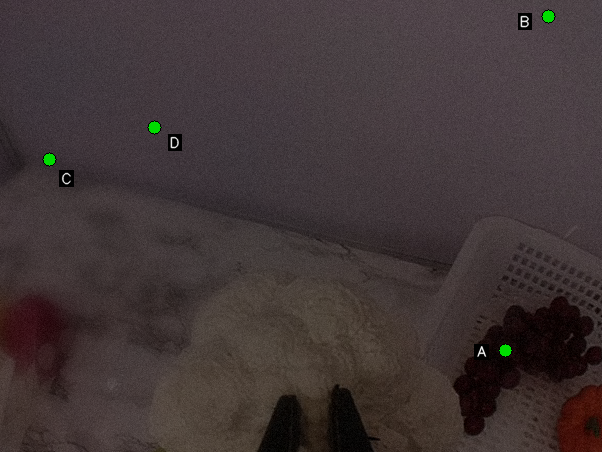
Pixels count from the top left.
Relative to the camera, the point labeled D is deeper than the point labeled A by 22 cm.
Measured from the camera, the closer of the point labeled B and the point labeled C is the point labeled B.
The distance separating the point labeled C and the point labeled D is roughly 39 cm.
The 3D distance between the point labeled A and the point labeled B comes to 28 cm.
